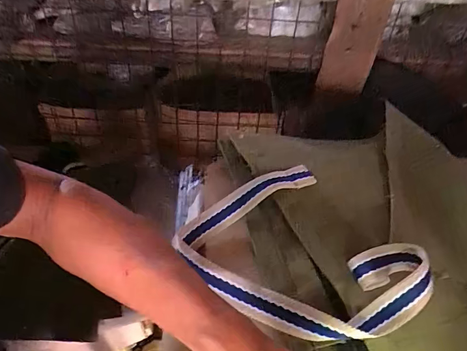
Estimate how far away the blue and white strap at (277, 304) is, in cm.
36.4
